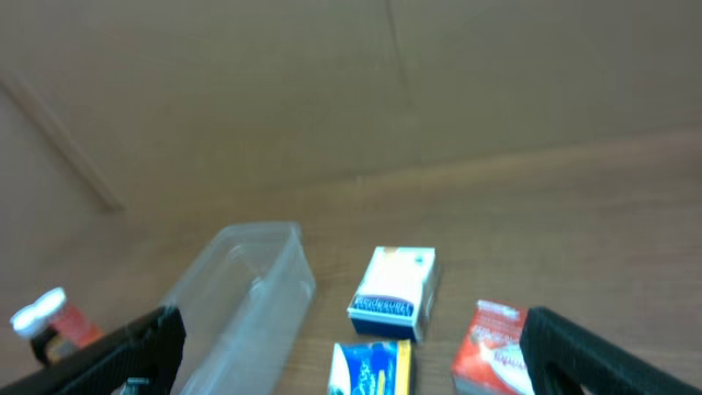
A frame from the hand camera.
1. Is the white-and-blue Hansaplast box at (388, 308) inside 20 in of the manipulator's finger tips?
[A] Yes [B] No
A
